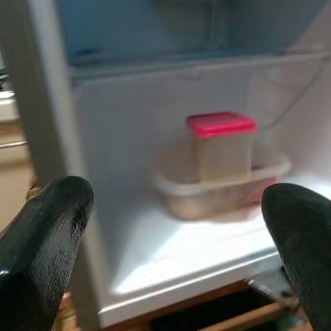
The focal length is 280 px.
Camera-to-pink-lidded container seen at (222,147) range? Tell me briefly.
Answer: Depth: 30.8 cm.
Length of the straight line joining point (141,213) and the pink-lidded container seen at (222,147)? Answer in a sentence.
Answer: It comes to 14.1 cm.
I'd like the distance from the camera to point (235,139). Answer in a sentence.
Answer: That's 30.7 cm.
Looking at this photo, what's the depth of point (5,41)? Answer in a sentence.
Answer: It's about 15.5 cm away.
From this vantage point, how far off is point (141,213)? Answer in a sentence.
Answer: It's 37.1 cm away.
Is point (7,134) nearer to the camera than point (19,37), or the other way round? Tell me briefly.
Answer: Point (19,37), I think.
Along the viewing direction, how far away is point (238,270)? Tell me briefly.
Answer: Around 29.7 cm.
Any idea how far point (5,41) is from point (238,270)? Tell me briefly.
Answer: Just about 28.5 cm.
